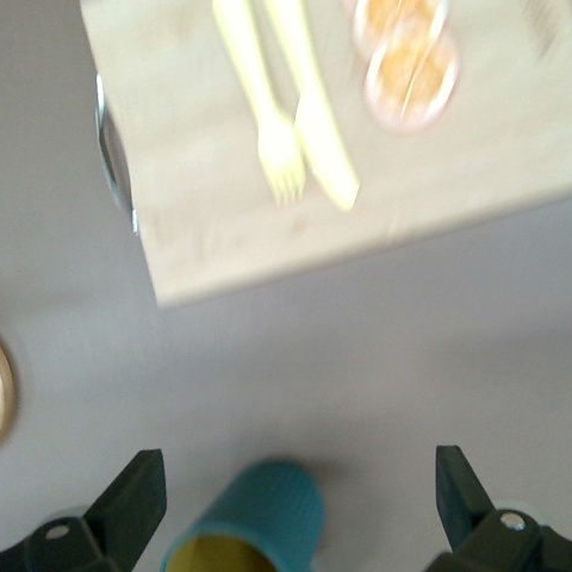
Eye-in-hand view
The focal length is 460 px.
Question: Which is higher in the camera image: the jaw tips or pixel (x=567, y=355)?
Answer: Pixel (x=567, y=355).

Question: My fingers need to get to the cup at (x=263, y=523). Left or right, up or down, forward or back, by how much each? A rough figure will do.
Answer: Left by 3 cm / down by 9 cm / forward by 10 cm.

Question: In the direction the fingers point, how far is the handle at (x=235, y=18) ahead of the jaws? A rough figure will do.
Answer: 17 cm.

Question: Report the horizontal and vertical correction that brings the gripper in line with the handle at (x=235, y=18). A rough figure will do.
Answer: Left by 5 cm / up by 22 cm.

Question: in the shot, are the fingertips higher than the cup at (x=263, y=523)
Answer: Yes.

